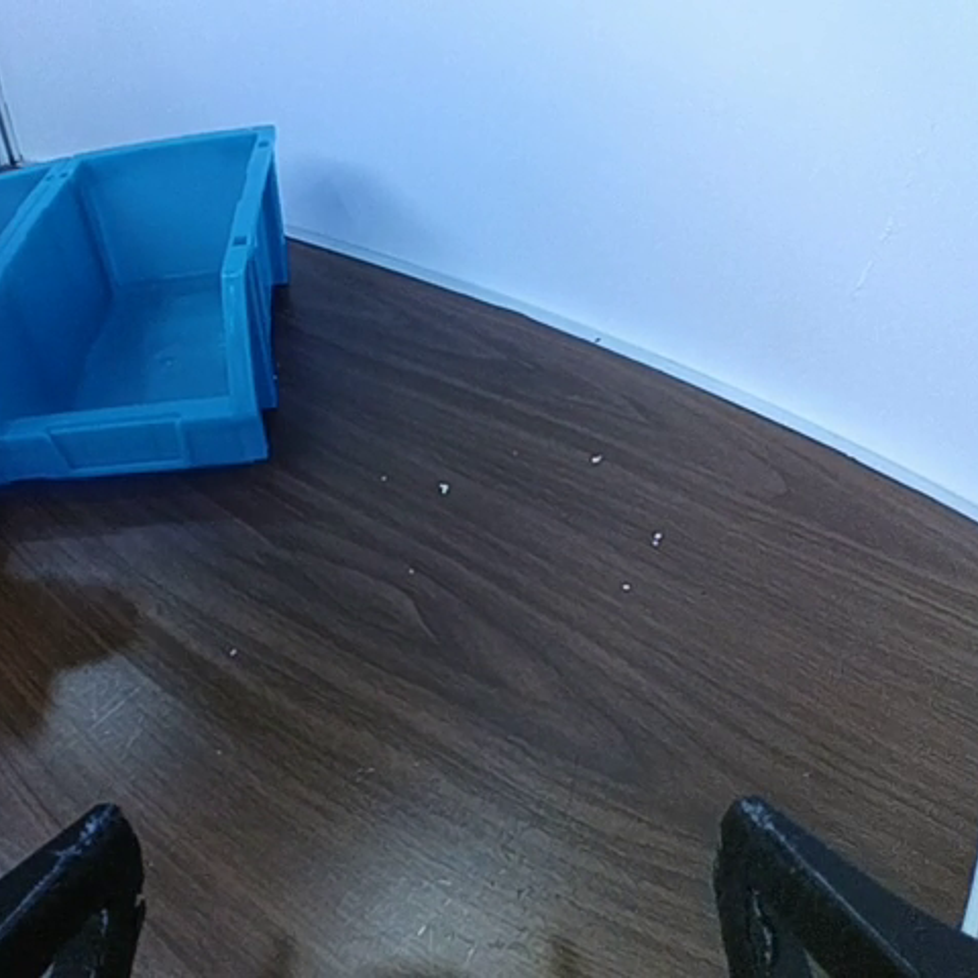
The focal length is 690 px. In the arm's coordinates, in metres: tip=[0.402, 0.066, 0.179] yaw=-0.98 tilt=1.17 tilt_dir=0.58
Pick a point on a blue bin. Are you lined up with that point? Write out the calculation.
Blue bin: pixel (86, 335)
Going straight down, the gripper lands at: (425, 948)
Error right in the picture: about -0.231 m
Error up in the picture: about 0.350 m
Picture right, in the arm's axes = (cos(yaw), sin(yaw)) = (cos(-0.98), sin(-0.98)) = (0.557, -0.830)
Picture up, in the arm's axes = (-sin(yaw), cos(yaw)) = (0.830, 0.557)
Move = error right * picture right + error up * picture up = -0.231 * (0.557, -0.830) + 0.350 * (0.830, 0.557) = (0.162, 0.387) m
Target = tip + move = (0.402, 0.066) + (0.162, 0.387) = (0.564, 0.453) m
Distance to move = sqrt(0.162^2 + 0.387^2) = 0.420 m
Lined up (within 0.02 m)? 0.420 >= 0.02, so no
